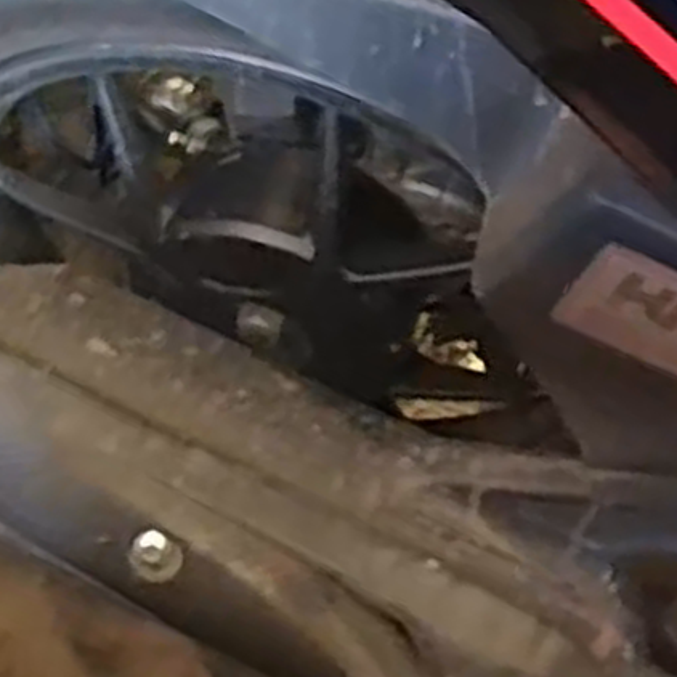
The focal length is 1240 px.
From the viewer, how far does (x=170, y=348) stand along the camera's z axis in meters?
0.53

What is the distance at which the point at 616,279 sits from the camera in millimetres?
410

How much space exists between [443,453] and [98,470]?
5.72 inches

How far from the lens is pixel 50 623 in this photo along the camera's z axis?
87.5cm

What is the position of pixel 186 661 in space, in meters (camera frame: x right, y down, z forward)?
(-0.100, 0.213, 0.832)

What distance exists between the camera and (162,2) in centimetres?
46.5

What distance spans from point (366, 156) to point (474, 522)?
0.20 meters

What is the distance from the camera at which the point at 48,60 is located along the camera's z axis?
0.52 meters

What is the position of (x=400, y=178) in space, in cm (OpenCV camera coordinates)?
(3.2, -8.2, 63.2)

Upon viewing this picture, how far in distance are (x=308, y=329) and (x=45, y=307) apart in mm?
154

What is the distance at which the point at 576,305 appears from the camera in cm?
42.6

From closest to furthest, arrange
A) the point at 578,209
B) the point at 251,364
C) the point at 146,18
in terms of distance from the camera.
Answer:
1. the point at 578,209
2. the point at 146,18
3. the point at 251,364

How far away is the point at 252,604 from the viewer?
0.50 m

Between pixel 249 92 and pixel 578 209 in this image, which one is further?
pixel 249 92

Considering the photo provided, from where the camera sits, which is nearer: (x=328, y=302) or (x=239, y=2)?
(x=239, y=2)

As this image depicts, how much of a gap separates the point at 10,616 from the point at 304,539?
451 mm

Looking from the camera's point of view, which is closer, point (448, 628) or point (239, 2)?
point (239, 2)

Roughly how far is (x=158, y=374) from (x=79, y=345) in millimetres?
35

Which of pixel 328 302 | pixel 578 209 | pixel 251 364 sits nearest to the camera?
pixel 578 209

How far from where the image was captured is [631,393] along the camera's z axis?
449mm

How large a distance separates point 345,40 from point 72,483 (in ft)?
0.66

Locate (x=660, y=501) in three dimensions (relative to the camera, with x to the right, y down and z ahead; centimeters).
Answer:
(12.6, 6.4, 48.9)

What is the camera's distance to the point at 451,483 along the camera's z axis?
52.3cm
